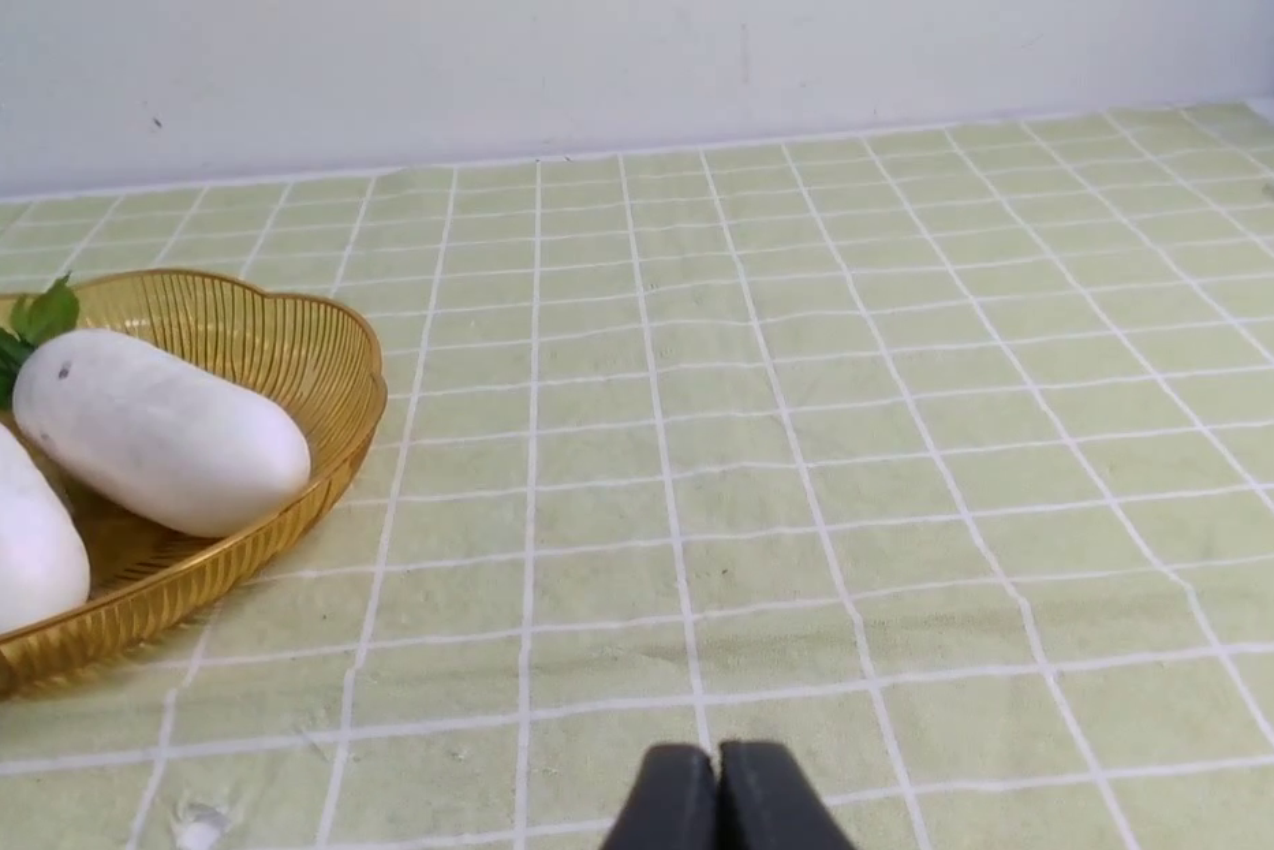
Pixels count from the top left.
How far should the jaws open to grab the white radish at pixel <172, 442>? approx. 5.2 cm
